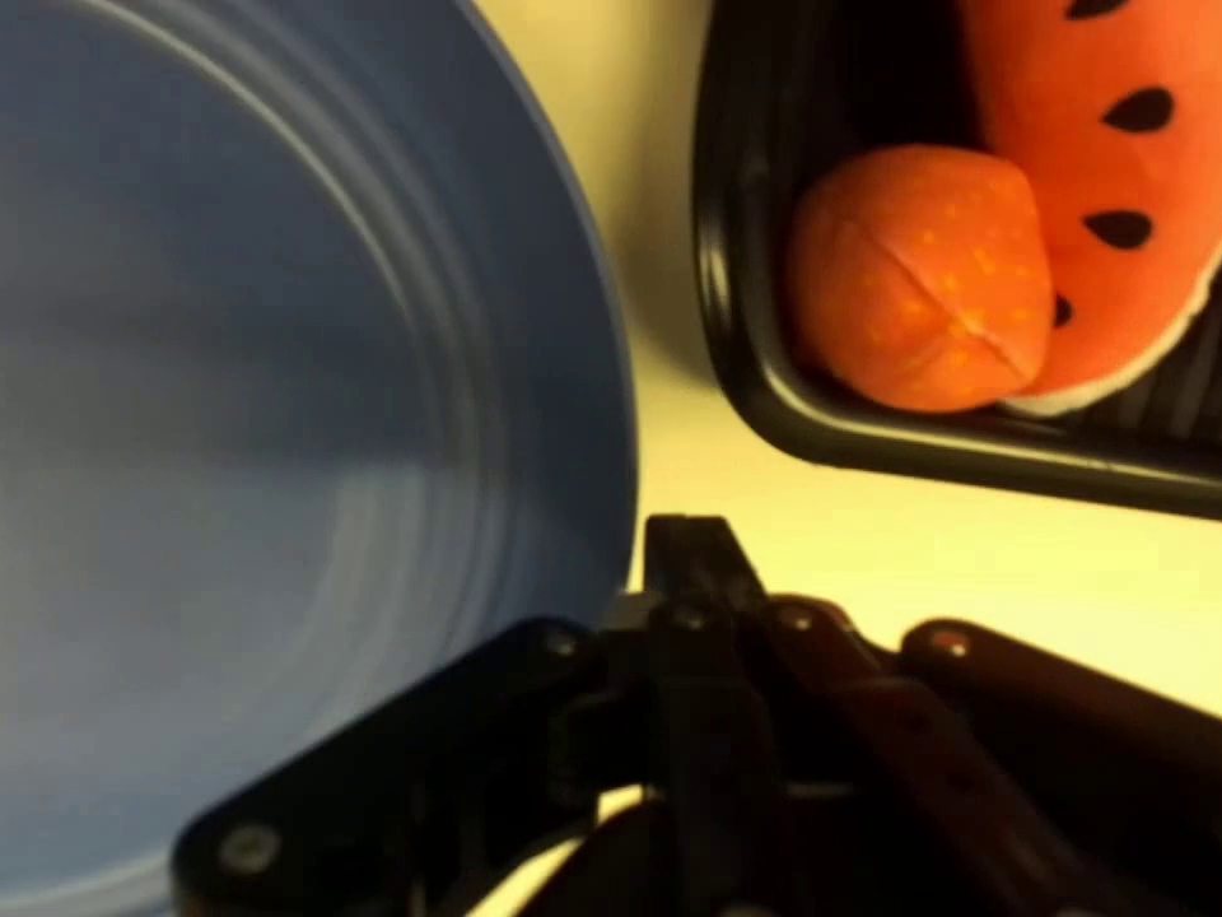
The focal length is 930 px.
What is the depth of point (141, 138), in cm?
16.9
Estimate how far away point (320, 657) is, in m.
0.202
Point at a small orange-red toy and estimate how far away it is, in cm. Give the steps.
Pixel: (914, 280)
Edges: (784, 279), (1053, 279)
Size in pixels = 1053 − 784 = 269 px
True size ≈ 4.8 cm
Distance = focal length × true size ÷ size in pixels = 930 × 4.8 ÷ 269 = 16.6 cm
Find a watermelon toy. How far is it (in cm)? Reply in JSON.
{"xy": [1129, 164], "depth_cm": 17.1}
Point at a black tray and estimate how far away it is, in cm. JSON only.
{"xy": [1029, 466], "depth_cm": 20.6}
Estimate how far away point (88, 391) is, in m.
0.180
